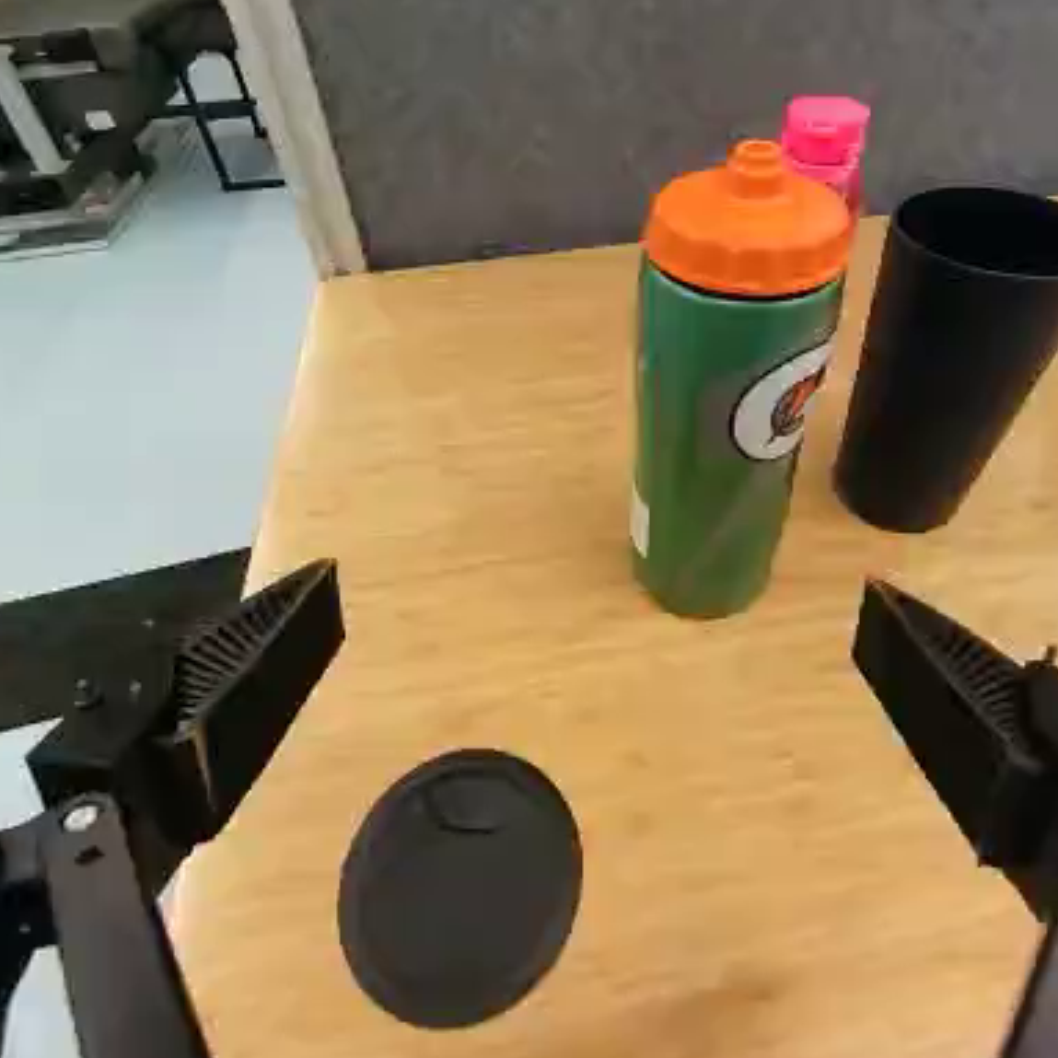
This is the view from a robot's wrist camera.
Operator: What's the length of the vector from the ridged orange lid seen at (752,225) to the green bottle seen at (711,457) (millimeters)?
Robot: Close to 89mm.
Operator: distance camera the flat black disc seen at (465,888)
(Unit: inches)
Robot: 9.9in.
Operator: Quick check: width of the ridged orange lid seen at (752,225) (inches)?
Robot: Something like 2.6in.
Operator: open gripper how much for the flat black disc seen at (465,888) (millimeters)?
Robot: 94mm or so.
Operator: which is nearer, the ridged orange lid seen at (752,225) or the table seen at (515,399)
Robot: That would be the ridged orange lid.
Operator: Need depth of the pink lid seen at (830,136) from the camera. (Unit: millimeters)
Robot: Close to 381mm.
